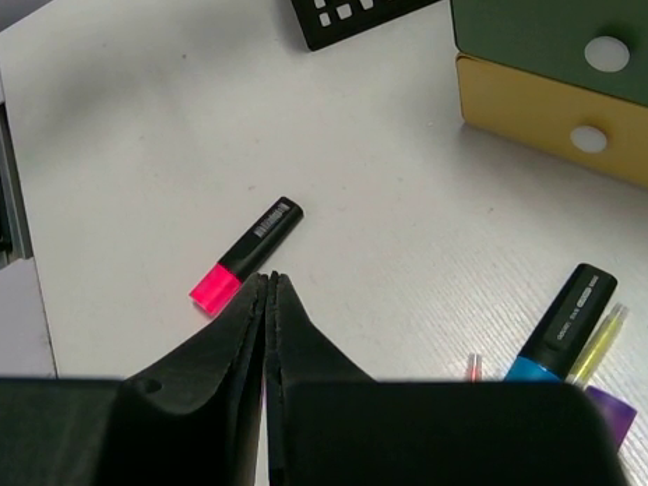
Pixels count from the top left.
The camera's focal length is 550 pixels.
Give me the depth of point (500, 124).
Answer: ~15.7in.
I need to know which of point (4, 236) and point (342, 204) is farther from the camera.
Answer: Point (4, 236).
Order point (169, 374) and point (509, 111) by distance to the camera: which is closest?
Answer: Point (169, 374).
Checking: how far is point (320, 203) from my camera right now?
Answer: ~16.8in.
